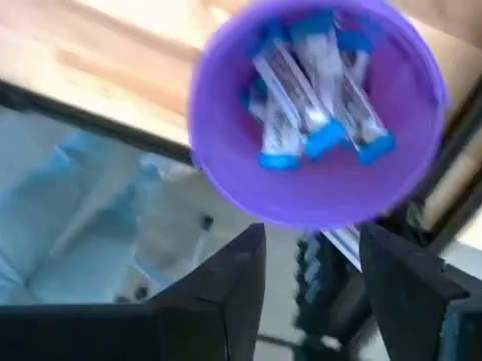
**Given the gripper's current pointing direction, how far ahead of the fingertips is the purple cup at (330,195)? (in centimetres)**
about 13.3 cm

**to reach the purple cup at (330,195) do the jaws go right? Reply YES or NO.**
YES

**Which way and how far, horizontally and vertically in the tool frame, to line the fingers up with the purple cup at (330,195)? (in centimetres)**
2.3 cm right, then 4.1 cm down

